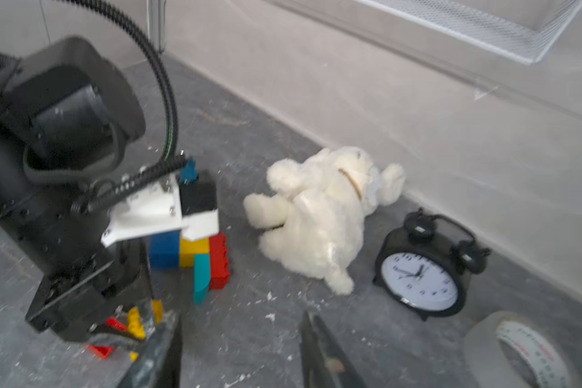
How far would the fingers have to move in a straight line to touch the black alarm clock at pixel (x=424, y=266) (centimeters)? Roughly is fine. 36 centimeters.
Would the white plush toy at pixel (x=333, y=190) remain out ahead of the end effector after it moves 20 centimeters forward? Yes.
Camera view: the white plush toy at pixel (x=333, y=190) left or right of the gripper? Right.
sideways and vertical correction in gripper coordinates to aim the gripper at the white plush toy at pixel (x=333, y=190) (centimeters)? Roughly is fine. 11 centimeters right, then 14 centimeters down.
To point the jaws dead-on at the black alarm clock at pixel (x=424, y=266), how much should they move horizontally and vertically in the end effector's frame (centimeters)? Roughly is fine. 21 centimeters right, then 19 centimeters down.
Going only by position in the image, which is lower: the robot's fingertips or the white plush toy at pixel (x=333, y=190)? The robot's fingertips.
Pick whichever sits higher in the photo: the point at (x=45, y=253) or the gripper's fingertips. The point at (x=45, y=253).
